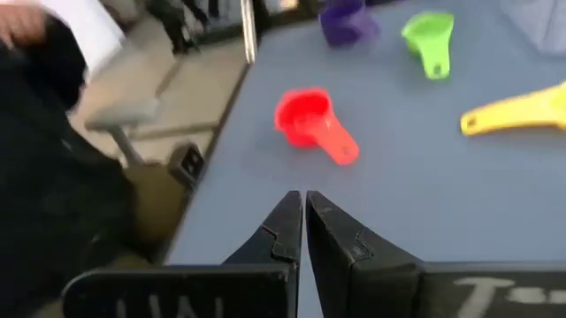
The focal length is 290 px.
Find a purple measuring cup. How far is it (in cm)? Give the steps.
Pixel: (348, 25)
Edge pixels: (323, 30), (369, 15)
Apparent size = √((369 - 323)² + (30 - 15)²) = 48 px
Real size ≈ 8.8 cm
Depth = focal length · real size / apparent size = 290 · 8.8 / 48 = 53.2 cm
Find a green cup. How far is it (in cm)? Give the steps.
Pixel: (427, 30)
Edge pixels: (407, 43), (448, 47)
Apparent size = √((448 - 407)² + (47 - 43)²) = 41 px
Real size ≈ 6.1 cm
Depth = focal length · real size / apparent size = 290 · 6.1 / 41 = 43.1 cm
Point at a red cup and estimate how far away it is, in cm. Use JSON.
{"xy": [309, 124], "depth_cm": 36.2}
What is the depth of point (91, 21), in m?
3.490
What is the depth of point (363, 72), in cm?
45.2
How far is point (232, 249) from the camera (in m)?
0.338
